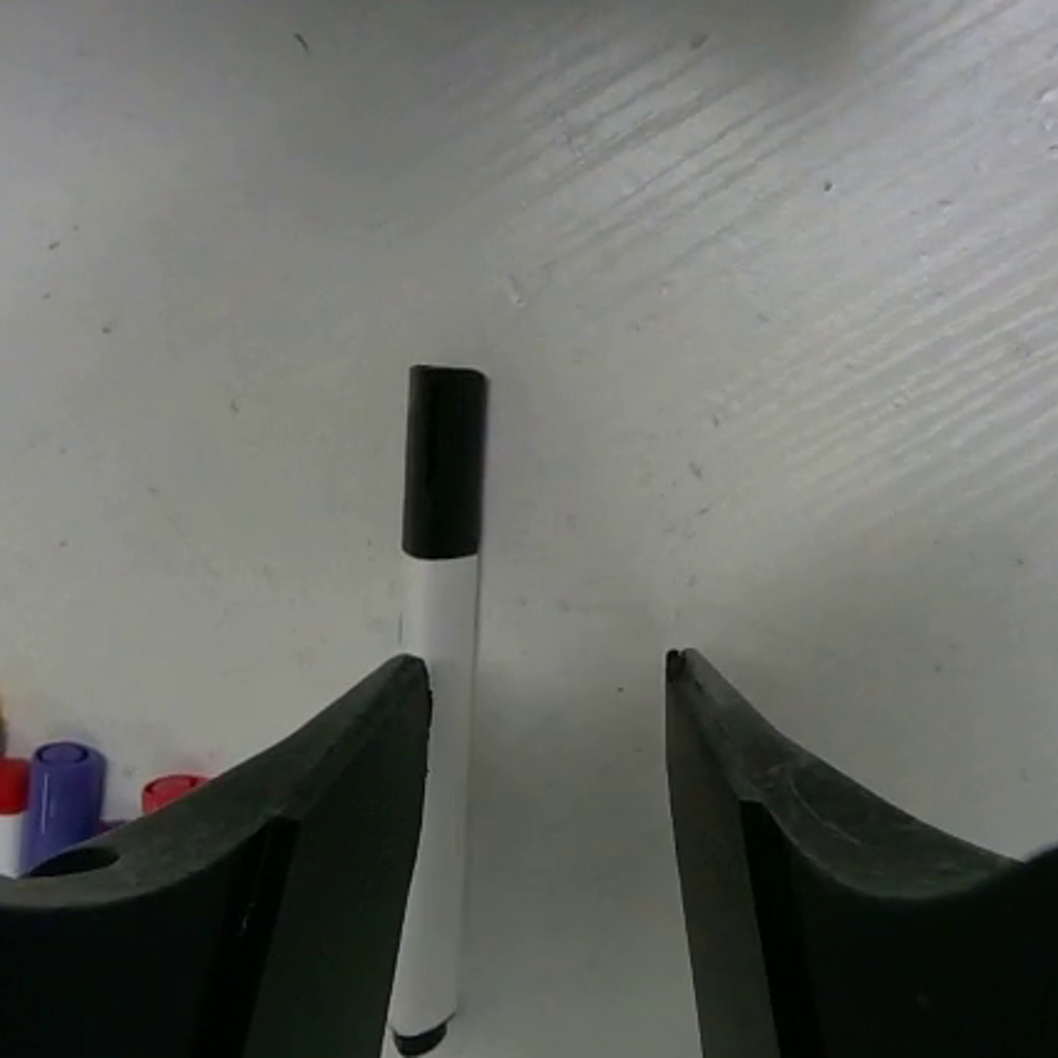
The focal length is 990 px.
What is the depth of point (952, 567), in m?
0.150
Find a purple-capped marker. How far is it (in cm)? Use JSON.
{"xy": [65, 768], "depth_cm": 18.3}
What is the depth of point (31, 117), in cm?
17.0
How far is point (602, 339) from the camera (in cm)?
15.6
